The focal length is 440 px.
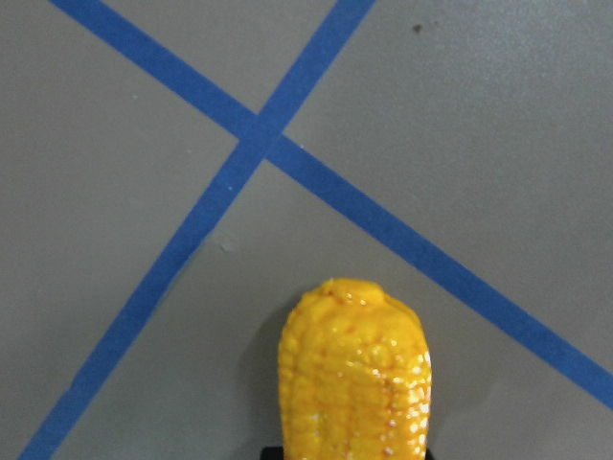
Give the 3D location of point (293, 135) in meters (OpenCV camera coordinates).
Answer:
(-0.004, -0.031, 0.147)

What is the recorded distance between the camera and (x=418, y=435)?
0.124m

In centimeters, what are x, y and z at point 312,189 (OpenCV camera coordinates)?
(0.2, -1.3, 14.9)

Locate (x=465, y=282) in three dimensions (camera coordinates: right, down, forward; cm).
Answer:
(5.4, 1.8, 15.2)

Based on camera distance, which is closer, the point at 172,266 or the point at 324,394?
the point at 324,394

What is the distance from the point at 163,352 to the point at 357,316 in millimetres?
75

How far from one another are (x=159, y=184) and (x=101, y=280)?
40 millimetres

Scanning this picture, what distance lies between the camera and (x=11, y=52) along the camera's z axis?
14.7 centimetres

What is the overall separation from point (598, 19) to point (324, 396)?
14.4cm

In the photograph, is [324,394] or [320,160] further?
[320,160]

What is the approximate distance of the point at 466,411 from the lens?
15.8 centimetres

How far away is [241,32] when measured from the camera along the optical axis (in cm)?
14.4

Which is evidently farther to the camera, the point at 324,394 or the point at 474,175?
the point at 474,175

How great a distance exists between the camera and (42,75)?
147 millimetres

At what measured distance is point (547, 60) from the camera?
142mm

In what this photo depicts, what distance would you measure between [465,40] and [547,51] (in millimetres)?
27

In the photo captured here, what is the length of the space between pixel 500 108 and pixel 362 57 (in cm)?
4.8

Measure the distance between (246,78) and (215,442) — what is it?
0.426 feet

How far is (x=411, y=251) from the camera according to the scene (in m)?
0.151

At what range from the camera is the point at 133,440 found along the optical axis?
0.163 meters

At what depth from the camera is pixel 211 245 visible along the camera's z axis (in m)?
0.153
